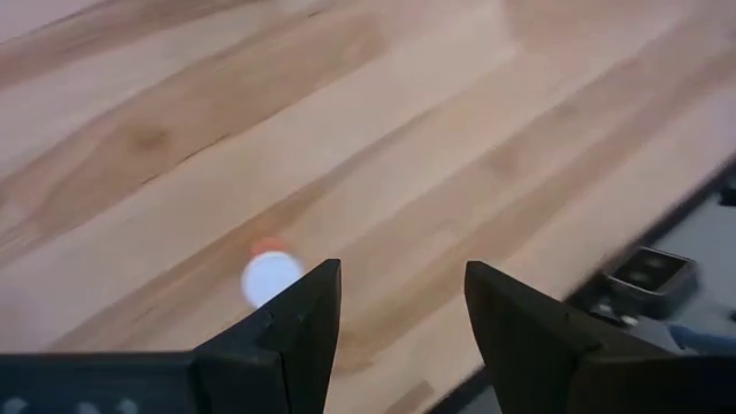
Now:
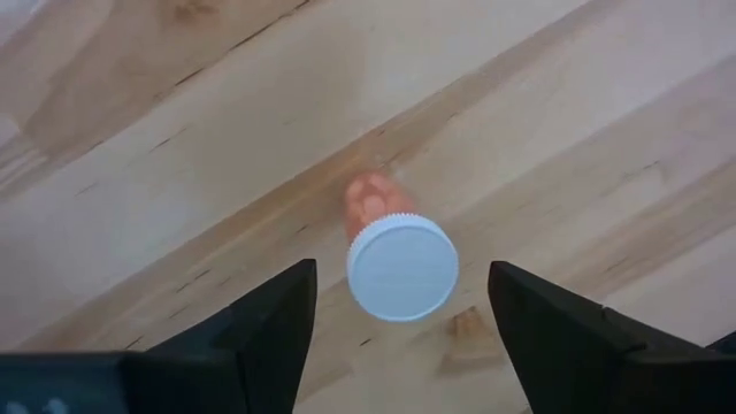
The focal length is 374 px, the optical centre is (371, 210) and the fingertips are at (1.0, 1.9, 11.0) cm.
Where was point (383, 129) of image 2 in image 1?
[278, 205]
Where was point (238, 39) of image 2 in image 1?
[186, 155]
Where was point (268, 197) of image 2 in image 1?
[197, 254]
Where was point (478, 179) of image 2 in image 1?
[338, 235]
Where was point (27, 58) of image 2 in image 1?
[39, 174]
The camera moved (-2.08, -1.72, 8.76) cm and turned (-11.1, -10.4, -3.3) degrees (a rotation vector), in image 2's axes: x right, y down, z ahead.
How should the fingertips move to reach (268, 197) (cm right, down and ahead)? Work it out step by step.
Same point in image 1: (197, 254)
Lens distortion: small
Corrected for the turn = (197, 254) rotated by (11.1, 10.4, 3.3) degrees = (274, 173)
Disparity in y = 173 − 197 = -24 px
Pixels from centre = 173 − 210 = -37 px
Depth = (focal length × move down − pixels from centre × move ahead) ÷ disparity = (374 × (-1.72) − (-37) × 8.76) ÷ (-24) = (-643.28 − (-324.12)) ÷ (-24) = -319.16 ÷ (-24) = 13.3 cm
Right of the camera = (x − centre x) × depth ÷ focal length = (268 − 371) × 13.3 ÷ 374 = -3.7 cm
Down from the camera = (y − centre y) × depth ÷ focal length = (197 − 210) × 13.3 ÷ 374 = -0.5 cm
Offset = (right, down, depth) − fingertips = (-3.7, -0.5, 13.3) − (1.0, 1.9, 11.0) = (-4.7, -2.4, 2.3) cm
Would closing now pinch that exact spot? no
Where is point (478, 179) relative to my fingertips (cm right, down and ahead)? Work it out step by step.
Same point in image 1: (338, 235)
Lens distortion: small
Corrected for the turn = (338, 235) rotated by (11.1, 10.4, 3.3) degrees = (407, 162)
Disparity in x = 407 − 478 = -71 px
Pixels from centre = 407 − 371 = 36 px
Depth = (focal length × move right − pixels from centre × move ahead) ÷ disparity = (374 × (-2.08) − 36 × 8.76) ÷ (-71) = (-777.92 − 315.36) ÷ (-71) = -1093.28 ÷ (-71) = 15.4 cm
Right of the camera = (x − centre x) × depth ÷ focal length = (478 − 371) × 15.4 ÷ 374 = 4.4 cm
Down from the camera = (y − centre y) × depth ÷ focal length = (179 − 210) × 15.4 ÷ 374 = -1.3 cm
Offset = (right, down, depth) − fingertips = (4.4, -1.3, 15.4) − (1.0, 1.9, 11.0) = (3.4, -3.2, 4.4) cm
Would closing now pinch that exact spot? no
